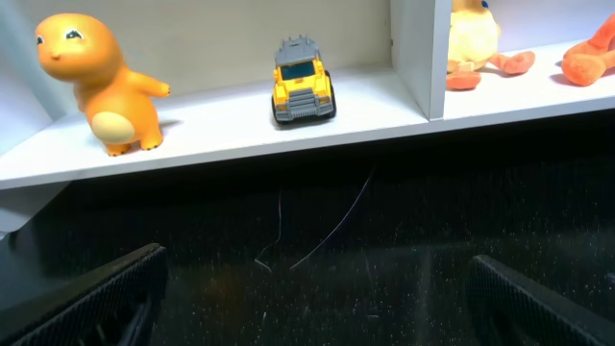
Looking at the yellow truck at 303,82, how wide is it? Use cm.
5.7
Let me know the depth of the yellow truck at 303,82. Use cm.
30.6
